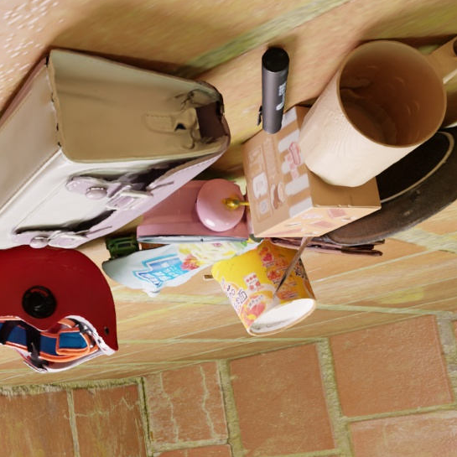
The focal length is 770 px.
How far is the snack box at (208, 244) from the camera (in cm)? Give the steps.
Edge pixels: (142, 246), (256, 245)
Actual size across the view ~ 15.5 cm
Apparent size = sqrt((256 - 142)**2 + (246 - 245)**2) = 114 px
Depth = focal length * actual size / apparent size = 770 * 15.5 / 114 = 104.7 cm
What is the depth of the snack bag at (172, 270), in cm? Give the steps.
Edge pixels: (104, 273), (261, 240)
Actual size across the view ~ 20.6 cm
Apparent size = sqrt((261 - 104)**2 + (273 - 240)**2) = 160 px
Depth = focal length * actual size / apparent size = 770 * 20.6 / 160 = 99.1 cm
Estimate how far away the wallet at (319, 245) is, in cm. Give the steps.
Edge pixels: (269, 238), (381, 244)
Actual size across the view ~ 15.3 cm
Apparent size = sqrt((381 - 269)**2 + (244 - 238)**2) = 112 px
Depth = focal length * actual size / apparent size = 770 * 15.3 / 112 = 105.2 cm
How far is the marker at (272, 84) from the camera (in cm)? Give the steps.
Edge pixels: (276, 46), (272, 134)
Actual size across the view ~ 6.9 cm
Apparent size = sqrt((276 - 272)**2 + (134 - 46)**2) = 88 px
Depth = focal length * actual size / apparent size = 770 * 6.9 / 88 = 60.4 cm
